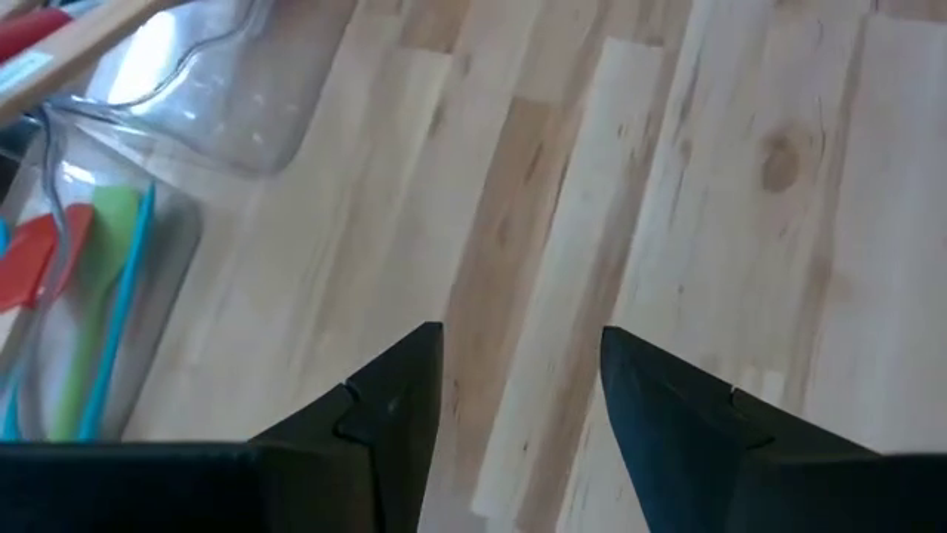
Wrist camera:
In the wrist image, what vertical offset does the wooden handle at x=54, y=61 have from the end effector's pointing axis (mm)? 70 up
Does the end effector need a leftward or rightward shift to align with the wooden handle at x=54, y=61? left
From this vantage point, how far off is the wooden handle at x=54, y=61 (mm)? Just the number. 202
